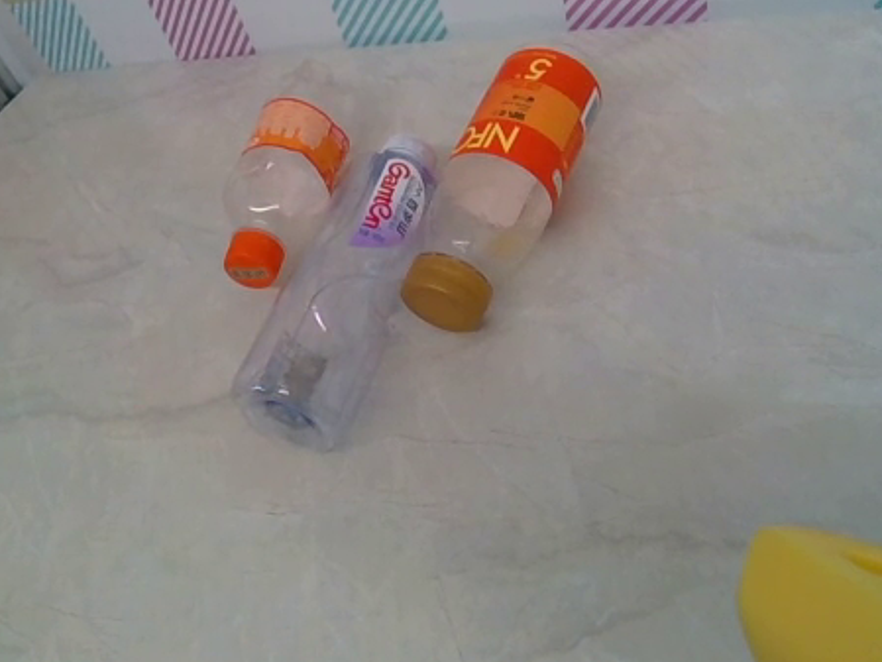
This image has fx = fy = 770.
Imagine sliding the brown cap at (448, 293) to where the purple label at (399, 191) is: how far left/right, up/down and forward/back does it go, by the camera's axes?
0.02 m to the left, 0.05 m up and 0.04 m forward
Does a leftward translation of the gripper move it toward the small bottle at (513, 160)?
No
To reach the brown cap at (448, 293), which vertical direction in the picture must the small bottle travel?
Down
